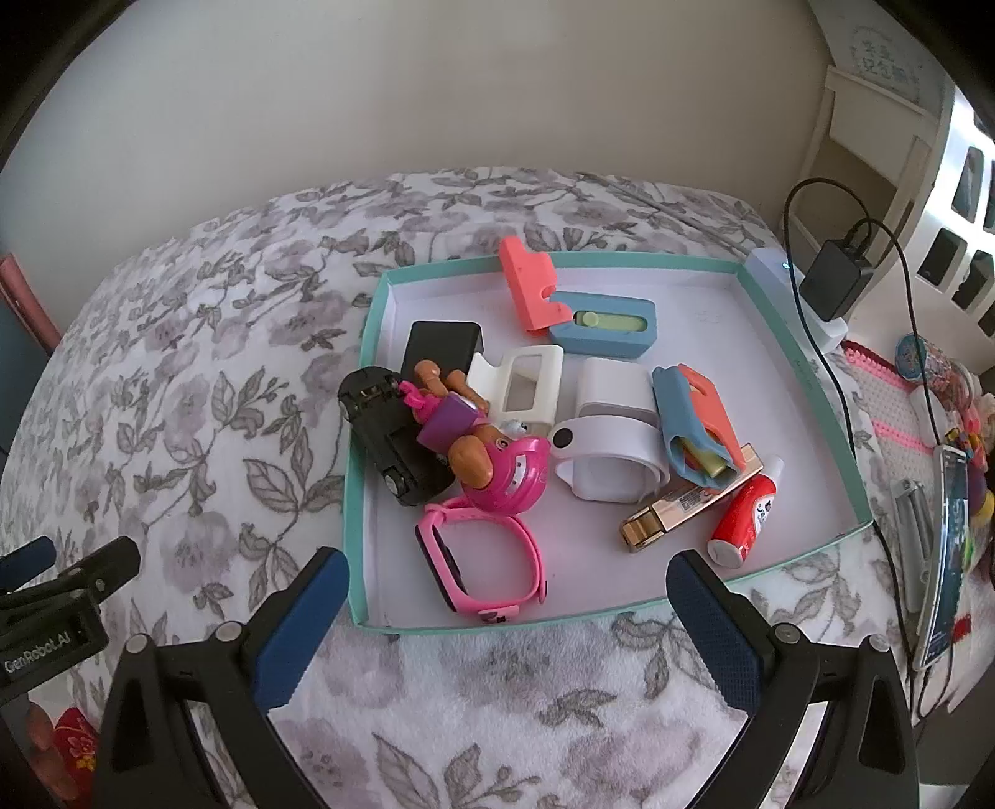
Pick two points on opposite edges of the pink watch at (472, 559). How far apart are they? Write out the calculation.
Real size ≈ 4.8 cm
Edges: (434, 577), (531, 533)
Size in pixels = √((531 − 434)² + (577 − 533)²) = 107 px
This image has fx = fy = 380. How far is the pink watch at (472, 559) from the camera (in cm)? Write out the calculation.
Distance = focal length × real size ÷ size in pixels = 380 × 4.8 ÷ 107 = 17.0 cm
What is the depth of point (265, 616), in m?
0.068
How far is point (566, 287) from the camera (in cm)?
27.1
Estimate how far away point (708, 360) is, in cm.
23.7
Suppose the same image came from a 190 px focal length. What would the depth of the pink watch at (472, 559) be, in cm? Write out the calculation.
Distance = focal length × real size ÷ size in pixels = 190 × 4.8 ÷ 107 = 8.5 cm
